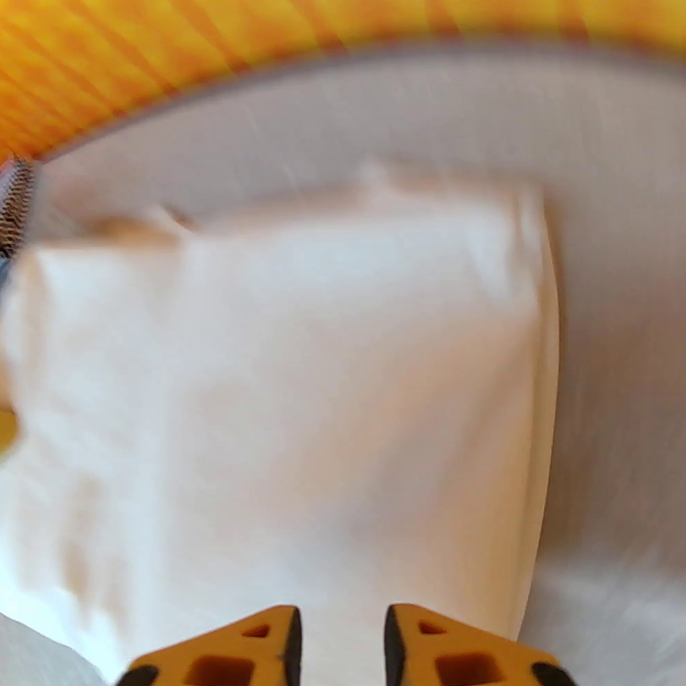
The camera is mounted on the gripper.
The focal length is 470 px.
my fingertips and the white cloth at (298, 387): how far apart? 10.0cm
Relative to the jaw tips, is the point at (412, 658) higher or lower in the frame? lower
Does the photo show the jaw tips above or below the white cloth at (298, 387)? below
